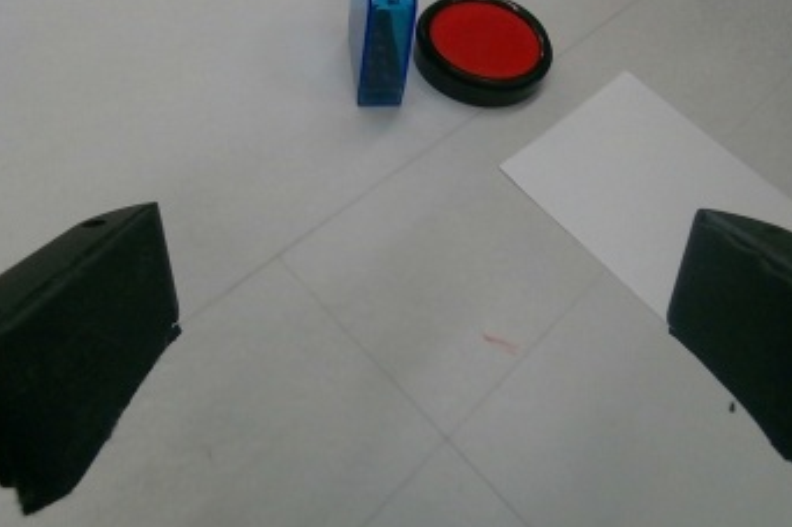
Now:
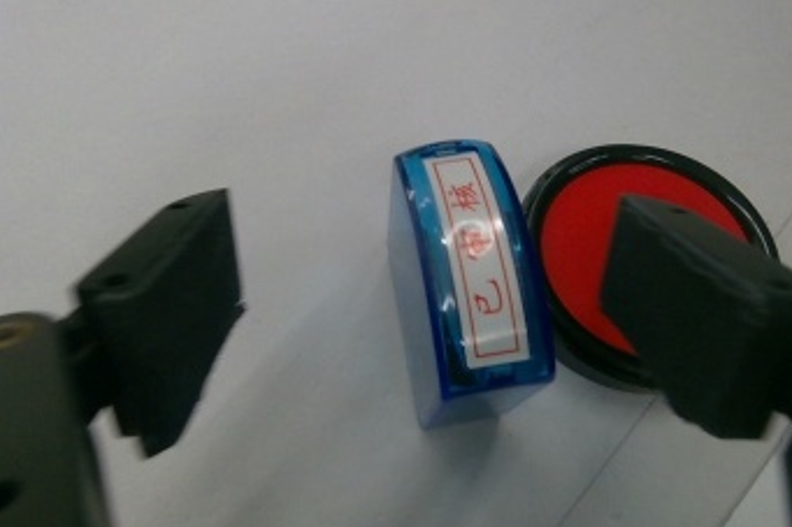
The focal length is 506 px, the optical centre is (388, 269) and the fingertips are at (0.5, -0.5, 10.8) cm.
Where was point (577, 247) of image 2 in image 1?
[447, 34]
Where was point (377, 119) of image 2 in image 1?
out of view
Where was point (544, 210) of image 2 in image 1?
[432, 16]
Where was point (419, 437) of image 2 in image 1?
[356, 110]
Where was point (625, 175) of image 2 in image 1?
[473, 8]
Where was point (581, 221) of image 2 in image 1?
[449, 24]
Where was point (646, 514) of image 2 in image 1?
[471, 151]
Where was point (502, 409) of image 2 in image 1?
[403, 102]
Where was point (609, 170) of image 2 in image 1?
[463, 5]
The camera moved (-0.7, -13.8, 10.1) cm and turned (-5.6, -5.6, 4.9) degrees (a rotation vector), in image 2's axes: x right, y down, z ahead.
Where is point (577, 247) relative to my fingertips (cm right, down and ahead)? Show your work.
Same point in image 1: (447, 34)
Lens distortion: small
Corrected for the turn = (447, 34) rotated by (5.6, 5.6, -4.9) degrees = (478, -40)
Parallax in y = -40 − 247 = -287 px
Pixels from centre = -40 − 269 = -309 px
Depth = (focal length × move down − pixels from centre × move ahead) / parallax = (506 × (-13.8) − (-309) × 10.1) / (-287) = (-6982.8 − (-3120.9)) / (-287) = -3861.9 / (-287) = 13.5 cm
Right of the camera = (x − centre x) × depth / focal length = (577 − 388) × 13.5 / 506 = 5.0 cm
Down from the camera = (y − centre y) × depth / focal length = (247 − 269) × 13.5 / 506 = -0.6 cm
Offset = (right, down, depth) − fingertips = (5.0, -0.6, 13.5) − (0.5, -0.5, 10.8) = (4.5, -0.1, 2.7) cm
Between the fingers? no
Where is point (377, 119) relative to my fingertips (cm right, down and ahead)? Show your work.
Same point in image 1: out of view, so can't triangulate
Estimated depth ≈ 16.1 cm
Right of the camera = (x − centre x) × depth / focal length = (377 − 388) × 16.1 / 506 = -0.4 cm
Down from the camera = (y − centre y) × depth / focal length = (119 − 269) × 16.1 / 506 = -4.8 cm
Offset = (right, down, depth) − fingertips = (-0.4, -4.8, 16.1) − (0.5, -0.5, 10.8) = (-0.9, -4.3, 5.3) cm
Between the fingers? no
